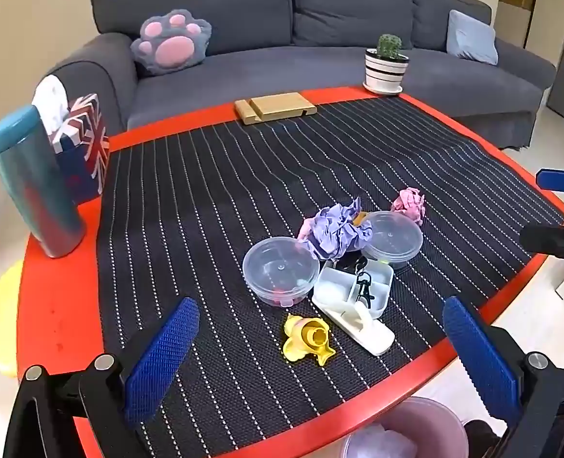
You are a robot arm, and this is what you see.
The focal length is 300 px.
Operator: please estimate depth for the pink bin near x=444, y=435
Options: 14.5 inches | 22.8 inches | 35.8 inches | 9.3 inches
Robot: 14.5 inches
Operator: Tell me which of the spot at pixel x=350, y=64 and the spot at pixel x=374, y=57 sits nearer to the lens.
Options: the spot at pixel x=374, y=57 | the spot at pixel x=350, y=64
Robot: the spot at pixel x=374, y=57
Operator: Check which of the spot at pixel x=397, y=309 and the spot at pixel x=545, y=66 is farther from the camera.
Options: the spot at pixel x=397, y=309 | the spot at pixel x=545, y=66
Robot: the spot at pixel x=545, y=66
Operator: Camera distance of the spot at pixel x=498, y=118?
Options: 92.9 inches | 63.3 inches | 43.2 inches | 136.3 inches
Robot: 43.2 inches
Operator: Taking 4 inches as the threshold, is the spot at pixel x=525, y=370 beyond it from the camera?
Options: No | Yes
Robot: No
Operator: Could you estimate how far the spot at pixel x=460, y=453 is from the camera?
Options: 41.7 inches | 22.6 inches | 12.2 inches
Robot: 12.2 inches
